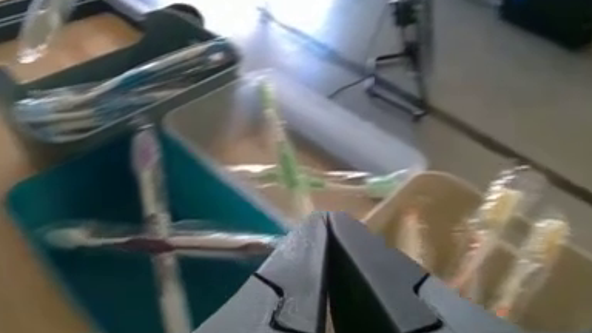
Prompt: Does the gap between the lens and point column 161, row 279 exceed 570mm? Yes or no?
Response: no

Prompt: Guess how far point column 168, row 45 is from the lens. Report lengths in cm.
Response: 51.1cm

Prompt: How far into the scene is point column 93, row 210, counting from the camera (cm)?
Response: 38.1cm

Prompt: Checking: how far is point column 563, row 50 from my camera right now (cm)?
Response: 253.7cm

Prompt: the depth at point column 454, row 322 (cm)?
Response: 6.2cm

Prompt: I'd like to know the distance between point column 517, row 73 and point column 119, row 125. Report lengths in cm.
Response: 231.8cm

